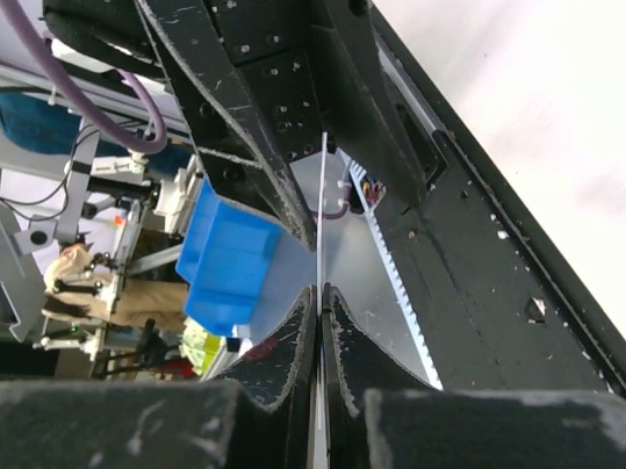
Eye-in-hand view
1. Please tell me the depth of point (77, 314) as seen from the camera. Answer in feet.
About 8.8 ft
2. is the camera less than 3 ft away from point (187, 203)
No
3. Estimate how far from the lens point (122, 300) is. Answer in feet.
About 9.0 ft
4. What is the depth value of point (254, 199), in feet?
About 0.7 ft
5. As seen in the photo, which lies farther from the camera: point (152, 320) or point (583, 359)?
Point (152, 320)
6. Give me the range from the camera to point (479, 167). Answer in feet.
About 1.3 ft
